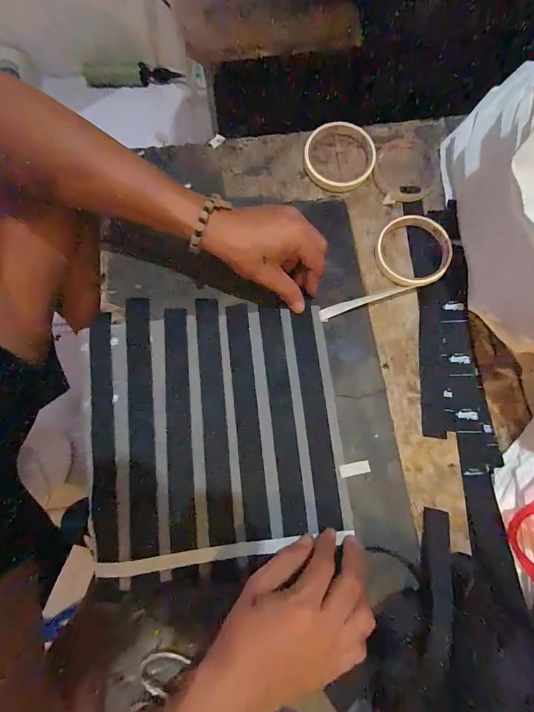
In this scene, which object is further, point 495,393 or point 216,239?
point 495,393

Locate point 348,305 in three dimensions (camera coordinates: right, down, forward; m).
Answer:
(0.094, -0.058, 0.381)

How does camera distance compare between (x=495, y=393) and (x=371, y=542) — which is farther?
(x=495, y=393)

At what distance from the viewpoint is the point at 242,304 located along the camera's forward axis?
0.383m

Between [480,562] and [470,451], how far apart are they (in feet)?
0.342

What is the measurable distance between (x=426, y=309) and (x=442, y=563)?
10.42 inches

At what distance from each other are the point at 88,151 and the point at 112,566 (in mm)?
375

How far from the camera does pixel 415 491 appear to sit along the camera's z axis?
0.346 meters

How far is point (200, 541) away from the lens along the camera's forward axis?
320 mm

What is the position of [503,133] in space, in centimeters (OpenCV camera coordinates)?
(26.3, -24.8, 36.9)

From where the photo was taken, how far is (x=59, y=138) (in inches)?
11.16

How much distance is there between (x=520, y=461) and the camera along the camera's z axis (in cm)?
34.0

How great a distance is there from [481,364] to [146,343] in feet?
1.234

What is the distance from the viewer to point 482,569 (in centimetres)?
31.8

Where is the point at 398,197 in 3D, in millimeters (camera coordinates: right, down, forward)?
(164, -199, 414)

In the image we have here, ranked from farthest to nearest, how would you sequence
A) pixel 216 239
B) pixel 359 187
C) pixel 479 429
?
pixel 359 187 > pixel 479 429 > pixel 216 239

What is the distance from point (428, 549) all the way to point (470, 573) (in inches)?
1.60

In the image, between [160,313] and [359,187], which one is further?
[359,187]

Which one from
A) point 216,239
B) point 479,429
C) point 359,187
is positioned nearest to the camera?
point 216,239

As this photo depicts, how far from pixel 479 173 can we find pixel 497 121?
0.052 metres

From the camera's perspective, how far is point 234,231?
0.315 metres

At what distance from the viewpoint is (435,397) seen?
371 millimetres

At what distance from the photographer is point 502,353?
38.3 centimetres
